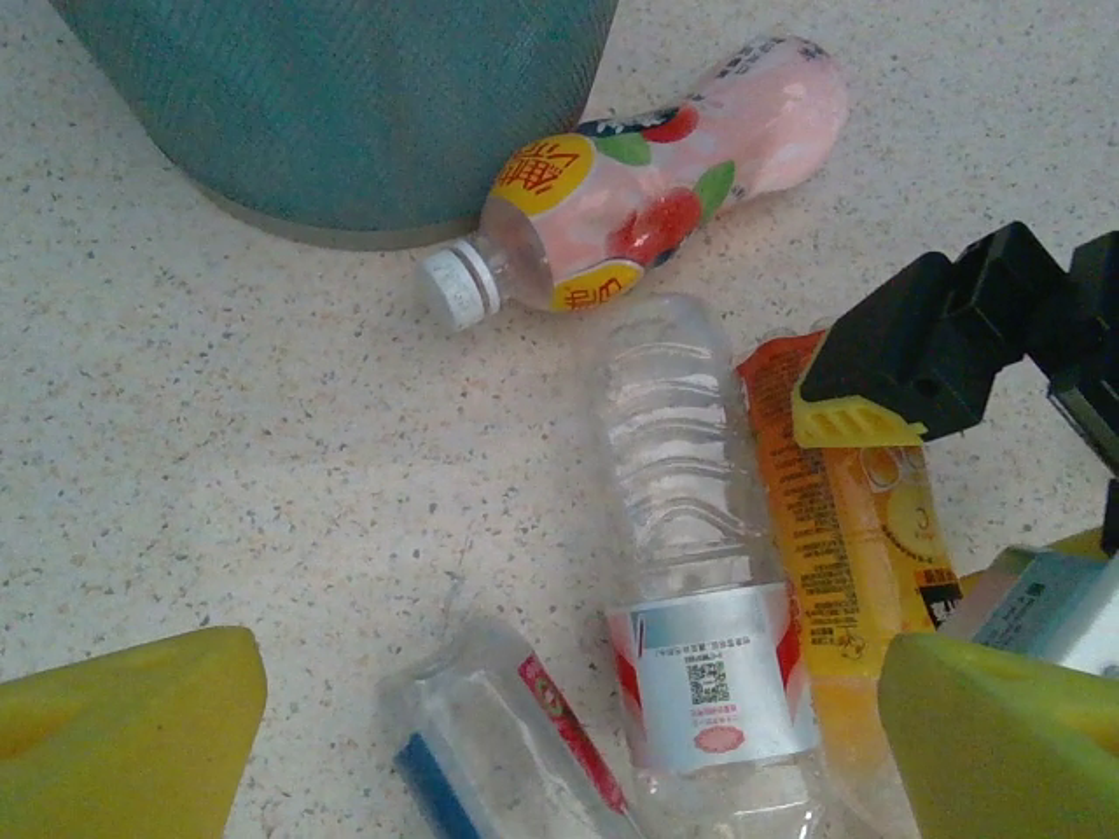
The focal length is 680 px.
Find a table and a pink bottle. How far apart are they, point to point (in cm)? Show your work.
Table: pixel (210, 437), depth ~ 26.8 cm
Pink bottle: pixel (647, 193), depth ~ 25.5 cm
Offset in the image plane ~ 19.4 cm
Depth offset = 26.8 - 25.5 = 1.3 cm
Straight-line distance = sqrt(offset in the image plane**2 + depth offset**2) = sqrt(19.4**2 + 1.3**2) = 19.4 cm
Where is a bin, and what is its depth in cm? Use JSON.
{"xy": [350, 105], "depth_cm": 21.7}
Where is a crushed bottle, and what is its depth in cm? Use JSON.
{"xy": [481, 743], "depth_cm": 20.0}
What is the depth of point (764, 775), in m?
0.205
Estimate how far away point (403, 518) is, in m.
0.267
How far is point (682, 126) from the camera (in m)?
0.270
